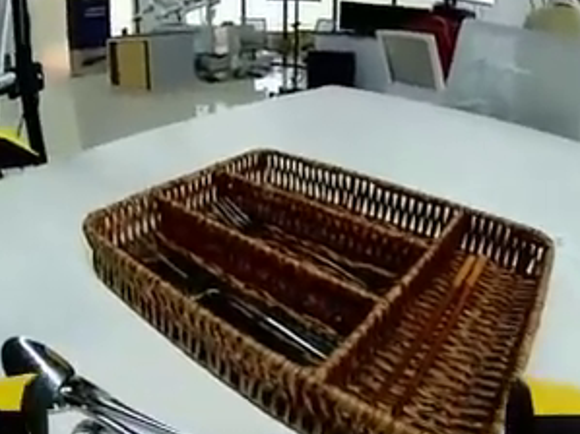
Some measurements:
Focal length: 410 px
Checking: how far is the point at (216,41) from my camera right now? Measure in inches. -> Depth: 204.5 inches.
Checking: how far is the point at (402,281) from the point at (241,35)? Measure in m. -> About 5.591 meters.
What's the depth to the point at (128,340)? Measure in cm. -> The point at (128,340) sits about 28.3 centimeters away.
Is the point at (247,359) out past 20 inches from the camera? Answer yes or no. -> no
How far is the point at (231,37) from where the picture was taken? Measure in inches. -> It's roughly 202.8 inches from the lens.
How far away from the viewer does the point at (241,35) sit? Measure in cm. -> Estimated at 520.7 centimeters.
